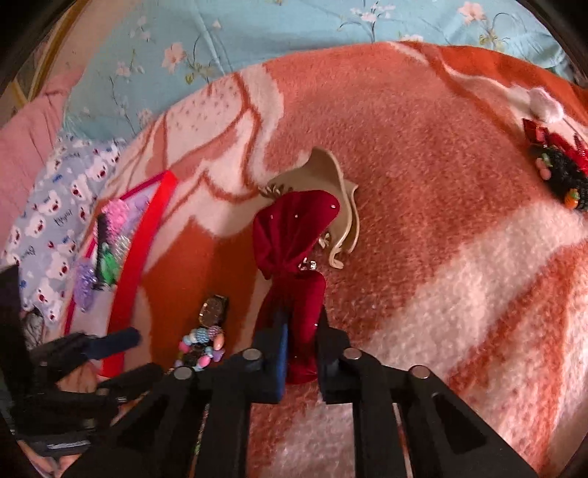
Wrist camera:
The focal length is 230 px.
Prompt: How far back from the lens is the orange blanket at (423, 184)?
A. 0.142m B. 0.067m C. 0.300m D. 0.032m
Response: A

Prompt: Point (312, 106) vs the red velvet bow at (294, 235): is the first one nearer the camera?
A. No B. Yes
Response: A

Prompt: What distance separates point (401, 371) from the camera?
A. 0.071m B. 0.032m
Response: A

